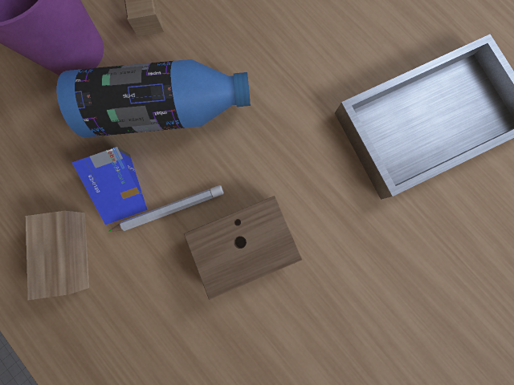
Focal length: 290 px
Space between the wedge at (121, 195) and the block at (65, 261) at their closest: 1.6 centimeters
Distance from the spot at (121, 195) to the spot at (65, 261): 7.3 centimeters
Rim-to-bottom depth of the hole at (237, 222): 0.6 centimeters
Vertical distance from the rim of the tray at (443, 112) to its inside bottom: 1.8 centimeters
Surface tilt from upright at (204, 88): 57 degrees
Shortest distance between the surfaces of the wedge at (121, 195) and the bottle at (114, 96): 1.3 centimeters
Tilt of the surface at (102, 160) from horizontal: 24 degrees
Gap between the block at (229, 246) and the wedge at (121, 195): 5.0 centimeters
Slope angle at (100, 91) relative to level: 9 degrees
